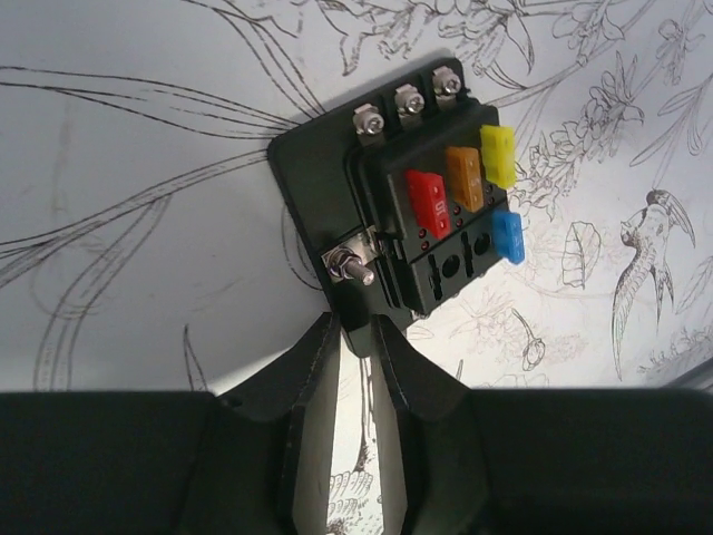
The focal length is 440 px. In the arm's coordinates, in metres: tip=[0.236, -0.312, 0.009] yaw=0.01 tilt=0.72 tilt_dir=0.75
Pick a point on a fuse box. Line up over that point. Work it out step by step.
Fuse box: pixel (394, 181)
Spot straight below the gripper: (338, 321)
Gap right in the image: about 0.009 m
Gap up in the image: about 0.050 m
Image right, in the arm's axes = (cos(yaw), sin(yaw)) = (cos(0.01), sin(0.01)) = (1.000, 0.010)
Image up, in the arm's axes = (-sin(yaw), cos(yaw)) = (-0.010, 1.000)
Move = gap right * image right + gap up * image up = 0.009 * (1.000, 0.010) + 0.050 * (-0.010, 1.000) = (0.008, 0.050) m
Goal = tip + move = (0.236, -0.312) + (0.008, 0.050) = (0.244, -0.262) m
Length of the move = sqrt(0.008^2 + 0.050^2) = 0.051 m
Lined up already (within 0.02 m)? 0.051 >= 0.02, so no
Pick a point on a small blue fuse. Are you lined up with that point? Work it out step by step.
Small blue fuse: pixel (508, 240)
Spot straight below the gripper: (338, 321)
Gap right in the image: about 0.055 m
Gap up in the image: about 0.025 m
Image right, in the arm's axes = (cos(yaw), sin(yaw)) = (cos(0.01), sin(0.01)) = (1.000, 0.010)
Image up, in the arm's axes = (-sin(yaw), cos(yaw)) = (-0.010, 1.000)
Move = gap right * image right + gap up * image up = 0.055 * (1.000, 0.010) + 0.025 * (-0.010, 1.000) = (0.055, 0.026) m
Goal = tip + move = (0.236, -0.312) + (0.055, 0.026) = (0.291, -0.286) m
Length of the move = sqrt(0.055^2 + 0.026^2) = 0.061 m
Lined up (within 0.02 m)? 0.061 >= 0.02, so no
